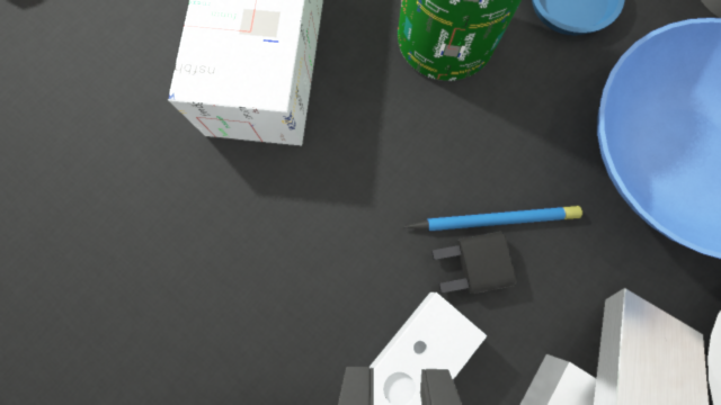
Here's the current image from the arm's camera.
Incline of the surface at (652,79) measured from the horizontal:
39°
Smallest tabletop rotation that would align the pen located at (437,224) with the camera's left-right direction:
5°
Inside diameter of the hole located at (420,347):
0.009 meters
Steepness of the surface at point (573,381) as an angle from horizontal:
0°
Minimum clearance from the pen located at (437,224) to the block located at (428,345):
0.042 meters
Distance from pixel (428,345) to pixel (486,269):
0.062 meters
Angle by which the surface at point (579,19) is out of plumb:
90°
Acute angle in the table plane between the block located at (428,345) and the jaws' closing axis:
50°
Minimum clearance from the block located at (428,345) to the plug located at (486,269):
0.004 meters
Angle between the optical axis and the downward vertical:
12°
